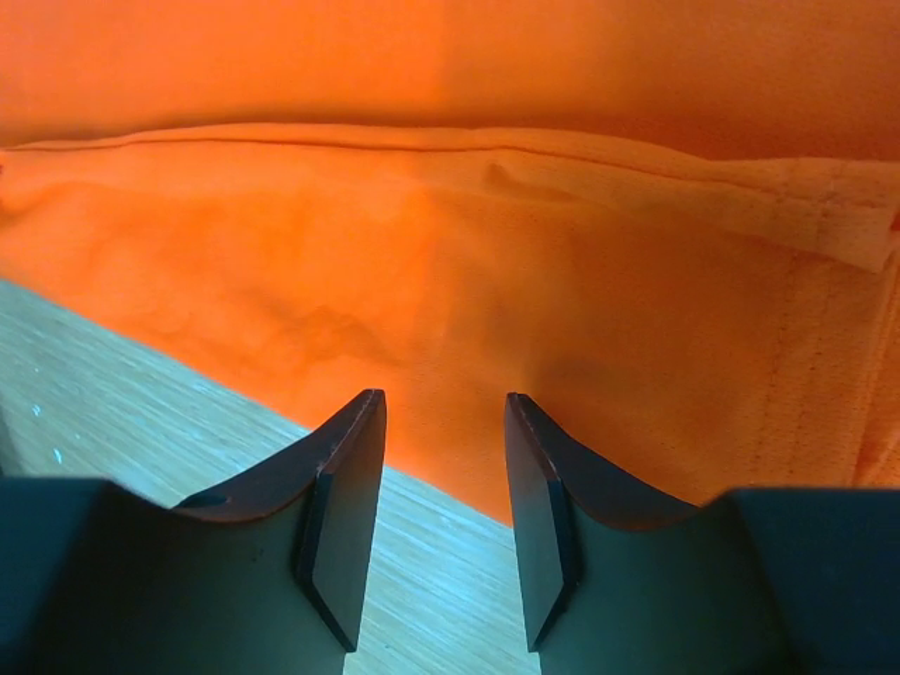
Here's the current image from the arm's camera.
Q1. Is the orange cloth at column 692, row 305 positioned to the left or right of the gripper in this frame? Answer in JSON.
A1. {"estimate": "right"}

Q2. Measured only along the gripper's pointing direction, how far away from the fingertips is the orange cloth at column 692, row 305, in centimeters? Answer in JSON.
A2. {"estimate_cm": 0.7}

